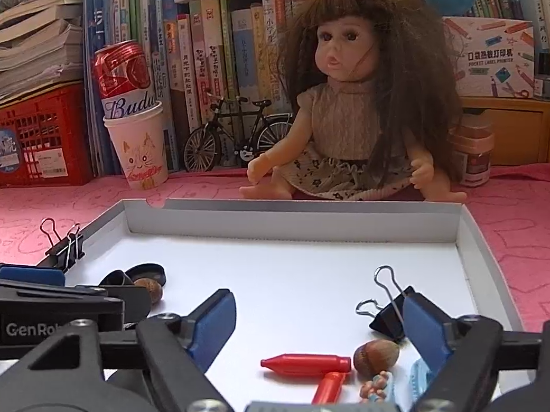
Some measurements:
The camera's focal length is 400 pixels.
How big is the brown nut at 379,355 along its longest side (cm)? It measures roughly 2.4 centimeters.
